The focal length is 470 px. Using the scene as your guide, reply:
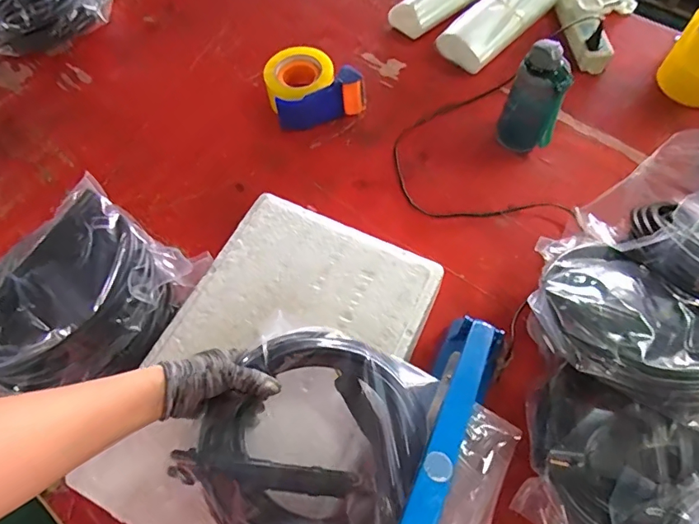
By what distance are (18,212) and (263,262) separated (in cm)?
41.2

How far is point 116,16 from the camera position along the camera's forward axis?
852mm

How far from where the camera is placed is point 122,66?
0.839m

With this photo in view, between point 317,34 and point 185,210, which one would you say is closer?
point 185,210

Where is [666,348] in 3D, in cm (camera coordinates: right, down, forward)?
(31.4, 8.6, 46.7)

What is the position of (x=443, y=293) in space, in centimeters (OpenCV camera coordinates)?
(12.9, 4.4, 65.3)

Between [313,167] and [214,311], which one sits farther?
[313,167]

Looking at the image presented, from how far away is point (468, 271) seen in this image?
680 millimetres

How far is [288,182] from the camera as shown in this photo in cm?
74.3

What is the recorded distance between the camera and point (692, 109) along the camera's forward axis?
0.760m

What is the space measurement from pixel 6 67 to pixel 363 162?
2.085ft

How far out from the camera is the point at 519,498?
480 mm

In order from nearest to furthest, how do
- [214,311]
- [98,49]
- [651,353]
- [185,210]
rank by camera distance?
[651,353], [214,311], [185,210], [98,49]

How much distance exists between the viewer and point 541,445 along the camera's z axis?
48.0cm

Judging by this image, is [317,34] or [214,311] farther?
[317,34]

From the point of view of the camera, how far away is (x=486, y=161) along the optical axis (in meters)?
0.740

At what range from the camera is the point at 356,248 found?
24.47 inches

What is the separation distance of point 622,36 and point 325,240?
2.191ft

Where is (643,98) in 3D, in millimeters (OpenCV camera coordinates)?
(488, -272, 785)

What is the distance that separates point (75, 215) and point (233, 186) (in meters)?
0.219

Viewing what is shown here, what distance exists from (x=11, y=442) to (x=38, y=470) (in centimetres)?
3.1

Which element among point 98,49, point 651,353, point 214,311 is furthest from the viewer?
point 98,49

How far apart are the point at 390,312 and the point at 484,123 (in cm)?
38.1
